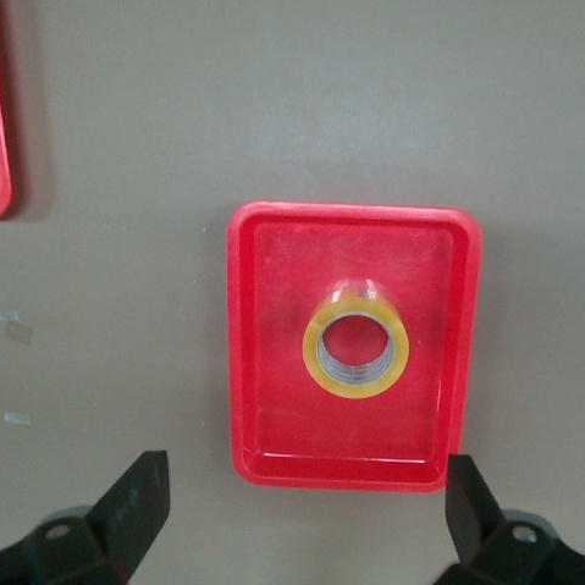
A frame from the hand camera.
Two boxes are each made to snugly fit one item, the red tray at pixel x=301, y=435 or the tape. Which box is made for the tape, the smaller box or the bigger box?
The smaller box
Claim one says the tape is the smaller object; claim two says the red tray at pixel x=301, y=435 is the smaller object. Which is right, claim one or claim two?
Claim one
